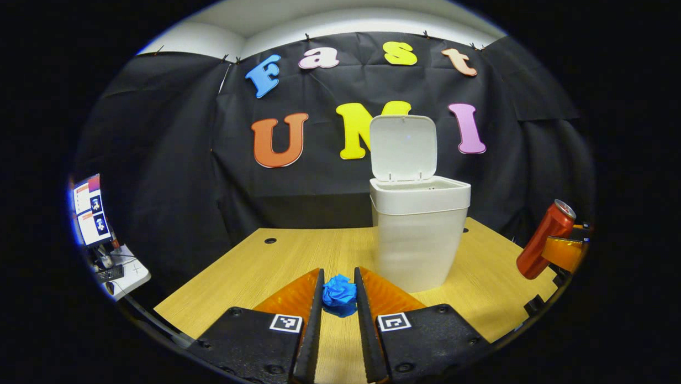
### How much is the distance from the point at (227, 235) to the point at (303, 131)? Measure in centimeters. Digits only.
76.7

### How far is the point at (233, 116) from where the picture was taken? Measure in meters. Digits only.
0.744

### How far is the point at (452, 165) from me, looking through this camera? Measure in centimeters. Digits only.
69.7

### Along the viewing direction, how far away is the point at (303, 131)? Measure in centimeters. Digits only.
73.9

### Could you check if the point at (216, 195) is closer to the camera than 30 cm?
Nope.

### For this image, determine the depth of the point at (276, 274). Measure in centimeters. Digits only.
42.6

